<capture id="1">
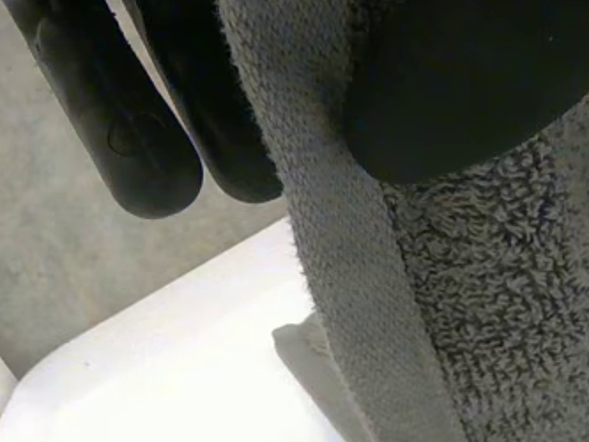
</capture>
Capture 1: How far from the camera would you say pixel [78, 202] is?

roughly 63.8 centimeters

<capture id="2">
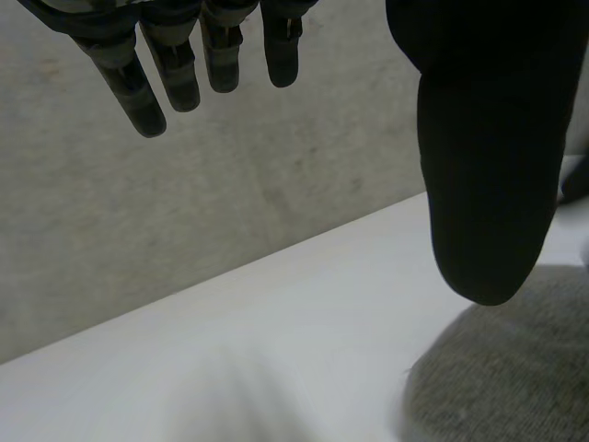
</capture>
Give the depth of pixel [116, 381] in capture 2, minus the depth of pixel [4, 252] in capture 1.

-21.6 centimeters

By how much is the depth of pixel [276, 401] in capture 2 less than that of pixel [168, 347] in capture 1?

20.9 centimeters

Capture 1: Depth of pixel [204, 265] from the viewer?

roughly 65.9 centimeters

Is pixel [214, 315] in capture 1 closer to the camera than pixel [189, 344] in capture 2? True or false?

false

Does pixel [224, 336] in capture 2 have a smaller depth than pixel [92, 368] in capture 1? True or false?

true

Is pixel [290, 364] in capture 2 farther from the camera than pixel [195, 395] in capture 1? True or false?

false

